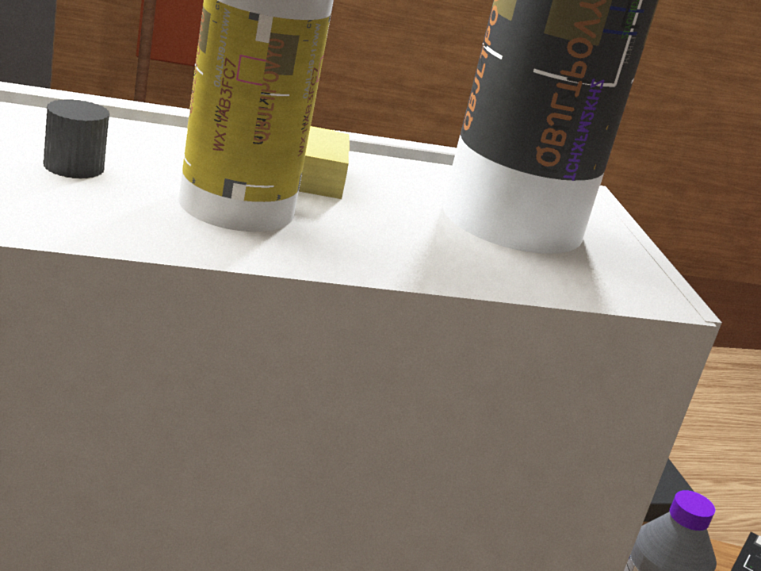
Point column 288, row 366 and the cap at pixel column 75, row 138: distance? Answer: 14 cm.
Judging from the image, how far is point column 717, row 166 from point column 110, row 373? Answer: 340 cm.
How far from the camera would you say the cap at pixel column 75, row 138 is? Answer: 49 cm.
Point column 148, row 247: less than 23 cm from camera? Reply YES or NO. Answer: NO.
